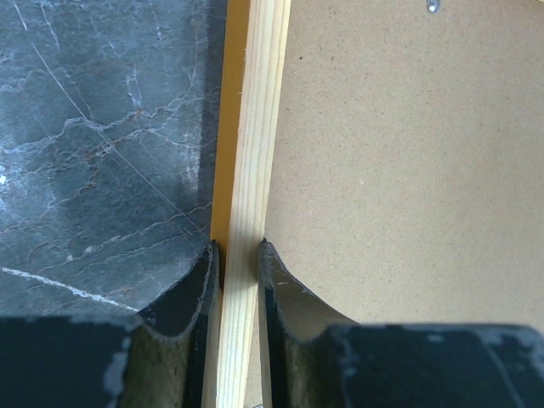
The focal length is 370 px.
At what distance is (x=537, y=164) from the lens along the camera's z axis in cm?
24.1

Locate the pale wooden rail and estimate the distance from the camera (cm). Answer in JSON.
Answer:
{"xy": [257, 127], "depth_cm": 13.3}

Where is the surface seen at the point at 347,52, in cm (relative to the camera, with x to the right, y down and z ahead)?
(3.1, -6.3, 15.5)

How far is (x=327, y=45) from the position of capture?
0.150 metres

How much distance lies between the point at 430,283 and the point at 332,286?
74 millimetres

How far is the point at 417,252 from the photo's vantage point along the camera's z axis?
0.699 ft

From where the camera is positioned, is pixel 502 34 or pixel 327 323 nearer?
pixel 327 323

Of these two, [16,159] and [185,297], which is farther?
[16,159]

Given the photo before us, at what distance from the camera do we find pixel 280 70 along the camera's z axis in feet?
0.431

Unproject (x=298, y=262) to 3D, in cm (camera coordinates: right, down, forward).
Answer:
(1.2, 2.8, 17.6)

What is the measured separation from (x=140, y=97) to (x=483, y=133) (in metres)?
0.181

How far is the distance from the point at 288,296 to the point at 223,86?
0.268ft

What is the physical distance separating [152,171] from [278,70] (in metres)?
0.058

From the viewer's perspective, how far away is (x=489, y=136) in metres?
0.212

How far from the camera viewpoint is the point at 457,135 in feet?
0.656

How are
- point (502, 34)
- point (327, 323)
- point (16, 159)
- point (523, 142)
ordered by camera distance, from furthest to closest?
point (523, 142)
point (502, 34)
point (16, 159)
point (327, 323)

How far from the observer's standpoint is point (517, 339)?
0.036 meters

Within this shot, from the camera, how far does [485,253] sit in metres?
0.244
